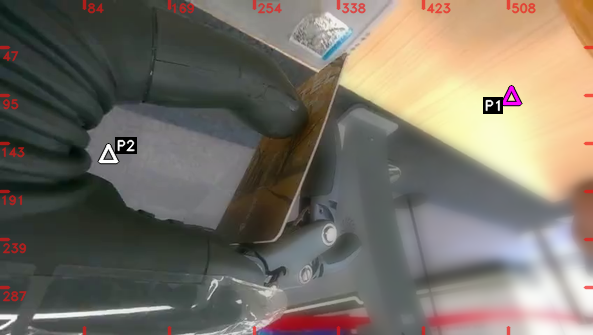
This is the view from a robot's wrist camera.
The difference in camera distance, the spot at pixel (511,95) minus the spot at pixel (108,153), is -135 cm.
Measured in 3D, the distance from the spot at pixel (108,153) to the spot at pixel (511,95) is 179 cm.
